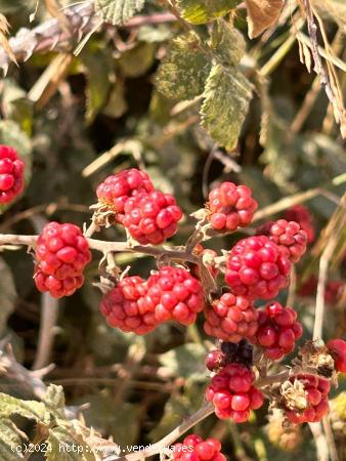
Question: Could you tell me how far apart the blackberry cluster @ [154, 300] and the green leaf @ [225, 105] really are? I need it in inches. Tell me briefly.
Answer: Close to 3 in.

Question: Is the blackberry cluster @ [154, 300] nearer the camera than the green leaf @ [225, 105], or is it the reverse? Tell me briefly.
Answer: Looks like the blackberry cluster.

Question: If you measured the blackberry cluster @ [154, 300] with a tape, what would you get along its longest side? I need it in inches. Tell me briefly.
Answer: Somewhere around 1 in.

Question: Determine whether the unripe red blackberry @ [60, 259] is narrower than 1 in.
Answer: yep

